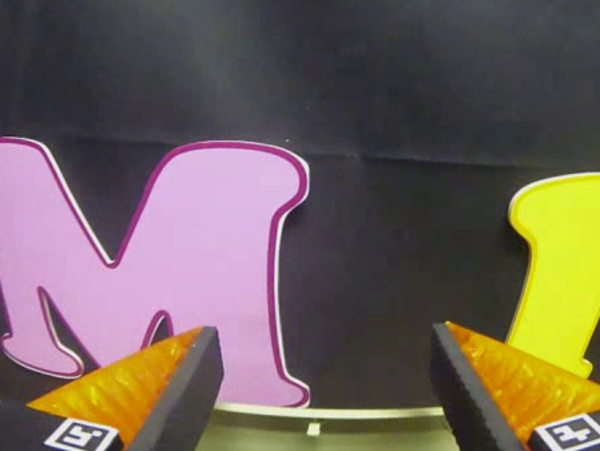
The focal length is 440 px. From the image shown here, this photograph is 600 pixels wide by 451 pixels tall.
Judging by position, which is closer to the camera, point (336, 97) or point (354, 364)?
point (336, 97)

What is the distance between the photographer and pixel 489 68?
0.950 ft

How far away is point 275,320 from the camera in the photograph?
353 millimetres

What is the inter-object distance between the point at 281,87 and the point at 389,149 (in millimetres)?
97

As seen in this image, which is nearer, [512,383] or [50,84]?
[512,383]

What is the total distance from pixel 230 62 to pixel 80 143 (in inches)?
5.93

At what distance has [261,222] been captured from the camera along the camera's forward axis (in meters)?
0.329

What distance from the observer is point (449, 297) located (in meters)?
0.340

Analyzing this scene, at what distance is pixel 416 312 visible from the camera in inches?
13.62

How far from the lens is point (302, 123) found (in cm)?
31.0

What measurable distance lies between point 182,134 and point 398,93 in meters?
0.171

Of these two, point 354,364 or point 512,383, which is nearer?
point 512,383

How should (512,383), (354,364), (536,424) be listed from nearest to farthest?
(536,424) → (512,383) → (354,364)

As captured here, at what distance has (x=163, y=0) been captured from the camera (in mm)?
295

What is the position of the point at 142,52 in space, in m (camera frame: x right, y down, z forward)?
(-0.132, -0.152, 0.305)

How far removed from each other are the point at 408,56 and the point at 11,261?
42.4 cm

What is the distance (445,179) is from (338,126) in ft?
0.310

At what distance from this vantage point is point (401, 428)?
17.2 cm

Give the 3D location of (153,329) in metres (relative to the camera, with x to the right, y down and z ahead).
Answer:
(-0.132, 0.112, 0.365)

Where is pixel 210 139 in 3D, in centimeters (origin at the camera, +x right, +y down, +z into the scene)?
(-6.9, -7.2, 31.7)

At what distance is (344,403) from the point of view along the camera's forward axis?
1.250 feet

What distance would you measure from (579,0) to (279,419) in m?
0.417

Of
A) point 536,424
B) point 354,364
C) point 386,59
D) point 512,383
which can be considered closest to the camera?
point 536,424
